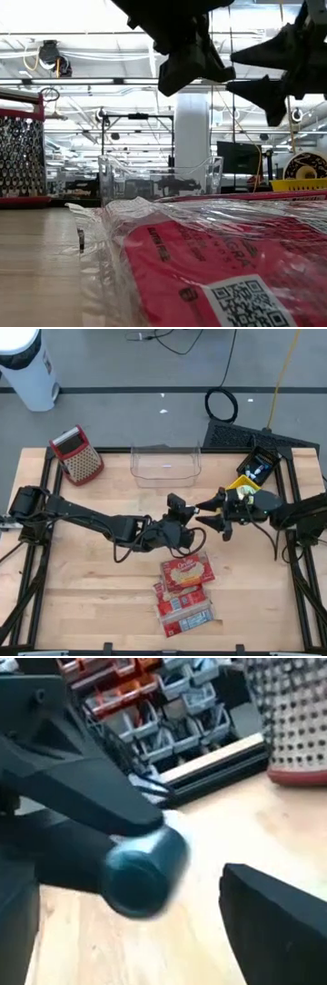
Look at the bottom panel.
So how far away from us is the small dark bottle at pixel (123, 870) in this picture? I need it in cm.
10.4 cm
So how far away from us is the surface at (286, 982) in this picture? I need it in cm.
8.2 cm
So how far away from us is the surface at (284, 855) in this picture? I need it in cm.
44.9 cm
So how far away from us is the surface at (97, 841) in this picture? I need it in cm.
13.8 cm
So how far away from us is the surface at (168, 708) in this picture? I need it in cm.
222.6 cm
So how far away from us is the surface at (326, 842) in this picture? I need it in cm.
44.5 cm
